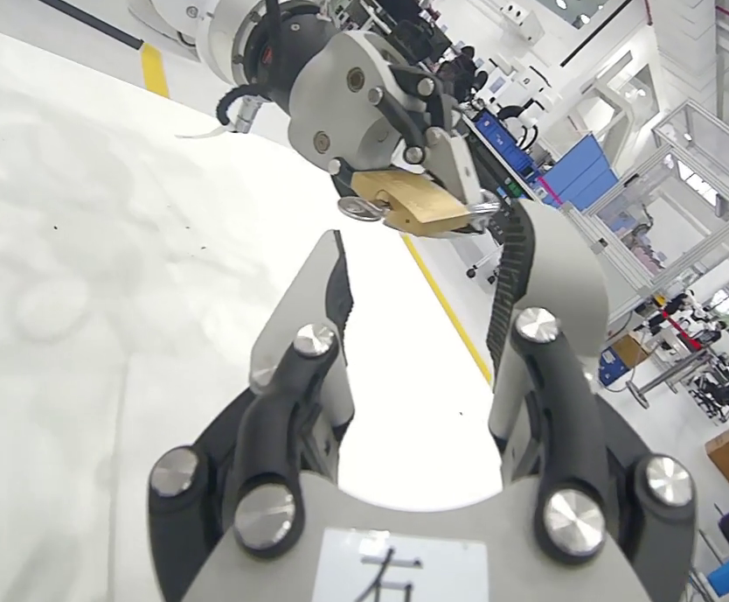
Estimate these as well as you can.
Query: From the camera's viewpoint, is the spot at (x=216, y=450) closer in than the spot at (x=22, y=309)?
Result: Yes.
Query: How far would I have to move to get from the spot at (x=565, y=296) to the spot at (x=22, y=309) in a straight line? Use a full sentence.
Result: The straight-line distance between the spot at (x=565, y=296) and the spot at (x=22, y=309) is 282 mm.
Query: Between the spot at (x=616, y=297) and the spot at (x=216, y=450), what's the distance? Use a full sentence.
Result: The segment joining the spot at (x=616, y=297) and the spot at (x=216, y=450) has a length of 3196 mm.
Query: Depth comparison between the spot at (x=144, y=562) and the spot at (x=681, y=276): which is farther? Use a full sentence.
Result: In this photo, of the spot at (x=144, y=562) and the spot at (x=681, y=276), the more distant one is the spot at (x=681, y=276).
